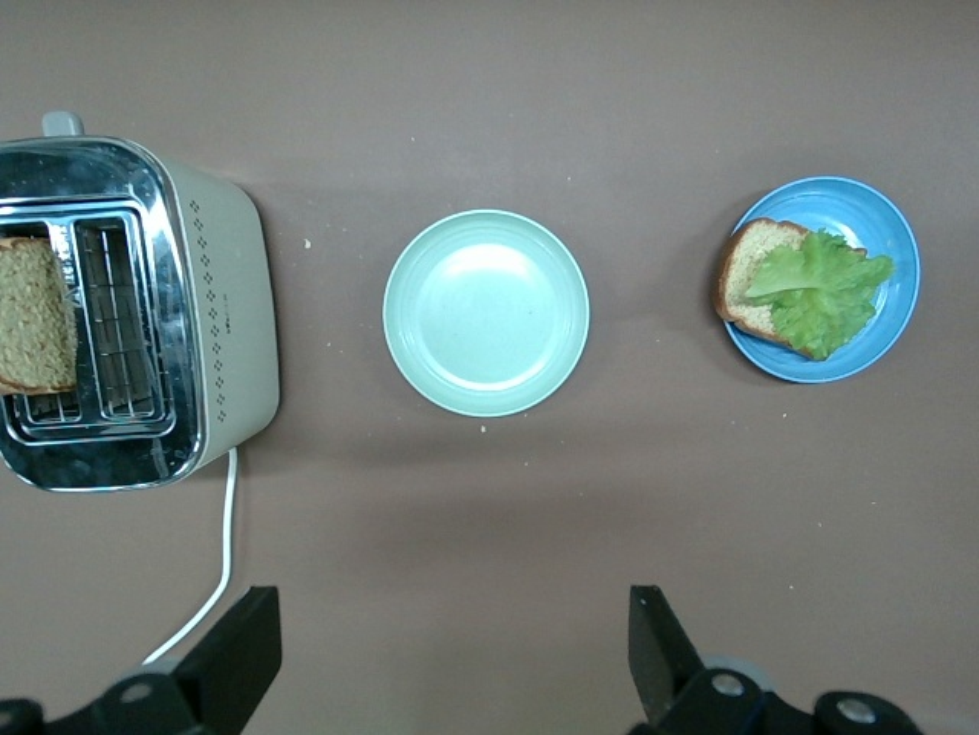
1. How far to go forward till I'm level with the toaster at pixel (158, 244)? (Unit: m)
About 0.250 m.
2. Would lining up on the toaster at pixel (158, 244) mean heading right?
No.
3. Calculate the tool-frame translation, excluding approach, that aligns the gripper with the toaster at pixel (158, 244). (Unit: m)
Left by 0.220 m, up by 0.129 m.
